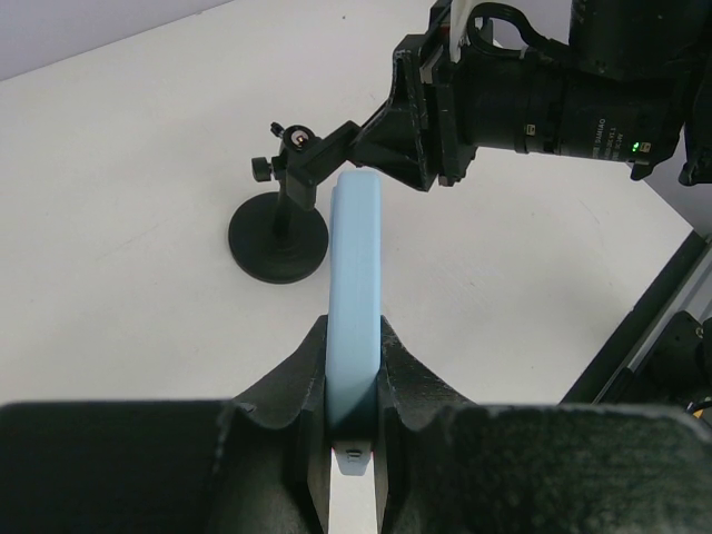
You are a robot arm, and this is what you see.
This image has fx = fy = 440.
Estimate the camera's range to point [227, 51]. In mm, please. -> 590 mm.
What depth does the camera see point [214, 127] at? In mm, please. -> 541 mm.
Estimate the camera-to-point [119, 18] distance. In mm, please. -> 536 mm.
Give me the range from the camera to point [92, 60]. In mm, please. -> 537 mm.
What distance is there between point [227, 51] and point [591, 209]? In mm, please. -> 560 mm.
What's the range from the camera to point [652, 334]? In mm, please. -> 573 mm.
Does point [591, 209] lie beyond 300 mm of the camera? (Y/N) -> Y.
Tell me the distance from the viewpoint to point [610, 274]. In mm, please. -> 594 mm.
